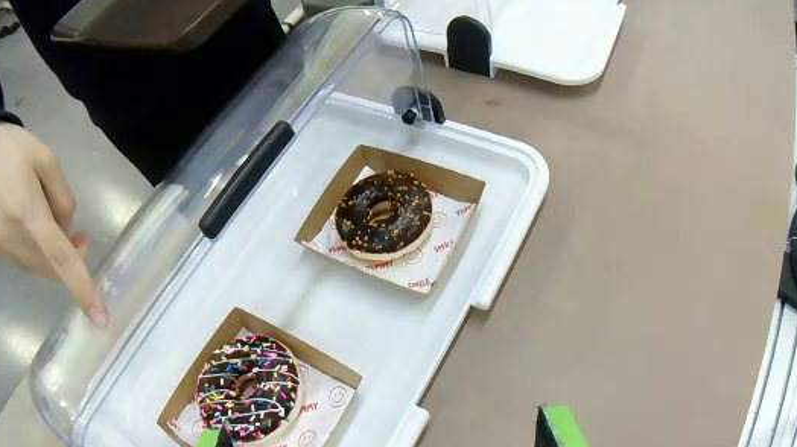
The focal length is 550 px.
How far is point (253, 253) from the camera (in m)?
0.543
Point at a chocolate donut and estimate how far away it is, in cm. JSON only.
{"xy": [384, 215], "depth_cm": 51.2}
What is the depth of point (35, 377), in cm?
34.6
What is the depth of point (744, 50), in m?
0.575
